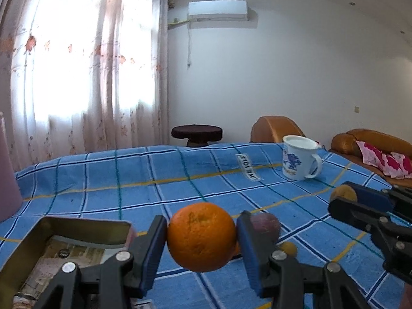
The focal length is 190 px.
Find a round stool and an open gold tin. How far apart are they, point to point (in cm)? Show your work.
Round stool: at (196, 134), depth ≈ 208.2 cm
Open gold tin: at (52, 223), depth ≈ 20.0 cm
Offset in the image plane ≈ 52.3 cm
Depth offset = 208.2 − 20.0 = 188.2 cm
Straight-line distance = √(offset in the image plane² + depth offset²) = √(52.3² + 188.2²) = 195.3 cm
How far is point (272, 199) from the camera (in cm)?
35.2
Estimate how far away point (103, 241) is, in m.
0.218
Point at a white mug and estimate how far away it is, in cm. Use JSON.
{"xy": [300, 161], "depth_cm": 42.0}
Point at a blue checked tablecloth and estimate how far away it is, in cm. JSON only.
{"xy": [132, 177], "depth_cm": 39.9}
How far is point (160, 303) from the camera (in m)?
0.154
